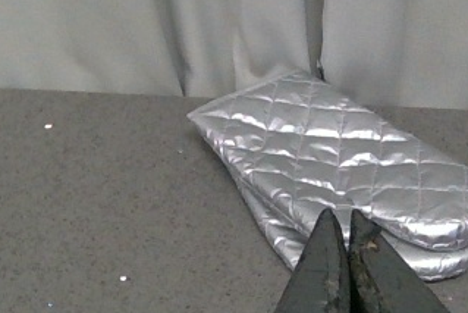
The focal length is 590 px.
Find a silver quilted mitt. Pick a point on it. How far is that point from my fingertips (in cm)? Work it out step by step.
Where the fingertips would meet: pixel (336, 228), depth ~ 10.2 cm
Silver quilted mitt: pixel (301, 150), depth ~ 52.3 cm
Ahead = object depth - fingertip depth = 52.3 - 10.2 = 42.1 cm
Right of the fingertips ~ 1.2 cm
Down from the fingertips ~ 0.7 cm
Straight-line distance = sqrt(ahead**2 + right**2 + down**2) = sqrt(42.1**2 + 1.2**2 + 0.7**2) = 42.1 cm
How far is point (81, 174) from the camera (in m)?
0.54
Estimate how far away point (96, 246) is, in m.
0.46
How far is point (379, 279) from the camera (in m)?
0.08
